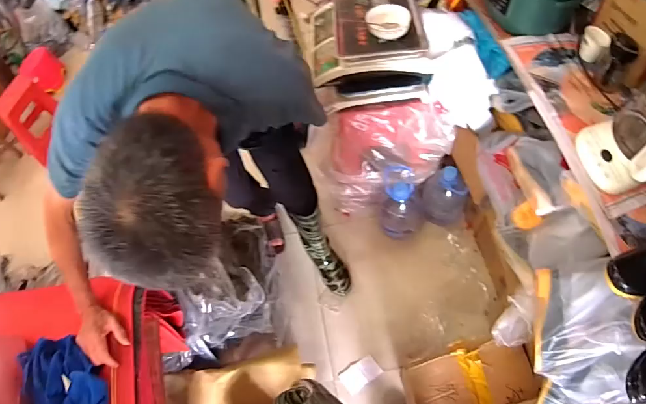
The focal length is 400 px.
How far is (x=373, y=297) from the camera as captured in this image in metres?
1.42

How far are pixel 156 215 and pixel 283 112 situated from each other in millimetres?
294

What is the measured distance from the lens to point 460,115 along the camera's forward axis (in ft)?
3.78

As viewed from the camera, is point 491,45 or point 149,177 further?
point 491,45

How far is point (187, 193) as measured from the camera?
41.2 cm

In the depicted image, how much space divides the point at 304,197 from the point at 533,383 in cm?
83.7

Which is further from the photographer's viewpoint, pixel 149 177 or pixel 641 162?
pixel 641 162

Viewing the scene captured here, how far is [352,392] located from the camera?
1278mm

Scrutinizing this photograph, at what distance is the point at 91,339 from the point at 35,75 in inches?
81.43

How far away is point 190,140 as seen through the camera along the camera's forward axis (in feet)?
1.45

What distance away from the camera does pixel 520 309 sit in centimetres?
87.0

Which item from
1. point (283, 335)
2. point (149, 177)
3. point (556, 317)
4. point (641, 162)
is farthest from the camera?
point (283, 335)

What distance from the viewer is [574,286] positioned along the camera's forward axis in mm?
779

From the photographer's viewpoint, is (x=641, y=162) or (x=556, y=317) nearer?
(x=641, y=162)

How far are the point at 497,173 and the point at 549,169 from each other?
170 millimetres

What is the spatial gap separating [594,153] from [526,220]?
297 mm

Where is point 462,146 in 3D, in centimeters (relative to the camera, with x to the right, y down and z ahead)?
(43.6, -17.5, 119.7)

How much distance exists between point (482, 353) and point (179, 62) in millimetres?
941

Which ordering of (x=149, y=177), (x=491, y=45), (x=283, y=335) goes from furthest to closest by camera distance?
(x=283, y=335)
(x=491, y=45)
(x=149, y=177)

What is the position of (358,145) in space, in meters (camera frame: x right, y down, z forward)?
(0.112, -0.178, 1.245)

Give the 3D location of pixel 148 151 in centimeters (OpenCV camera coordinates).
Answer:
(-18.4, -5.3, 39.1)

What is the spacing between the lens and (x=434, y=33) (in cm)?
103.3

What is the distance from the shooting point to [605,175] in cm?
70.0
